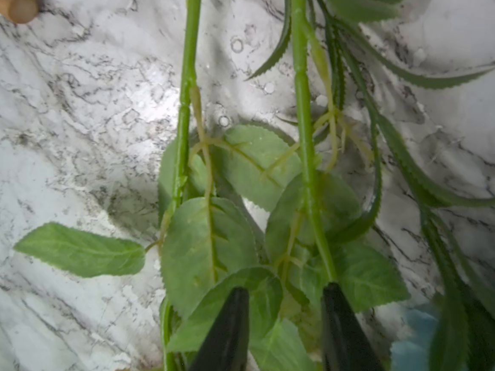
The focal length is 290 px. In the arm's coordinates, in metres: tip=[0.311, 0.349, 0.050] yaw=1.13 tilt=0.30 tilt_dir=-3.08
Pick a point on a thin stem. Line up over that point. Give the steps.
Thin stem: pixel (303, 24)
Going straight down, the gripper lands at: (293, 267)
Error right in the image: about 0.002 m
Error up in the image: about 0.086 m
Image right, in the arm's axes = (cos(yaw), sin(yaw)) = (cos(1.13), sin(1.13)) = (0.427, 0.904)
Image up, in the arm's axes = (-sin(yaw), cos(yaw)) = (-0.904, 0.427)
Move = error right * image right + error up * image up = 0.002 * (0.427, 0.904) + 0.086 * (-0.904, 0.427) = (-0.077, 0.039) m
Goal = tip + move = (0.311, 0.349) + (-0.077, 0.039) = (0.234, 0.388) m
Distance to move = sqrt((-0.077)^2 + 0.039^2) = 0.086 m
Lined up before the move (within 0.02 m)? 0.086 >= 0.02, so no
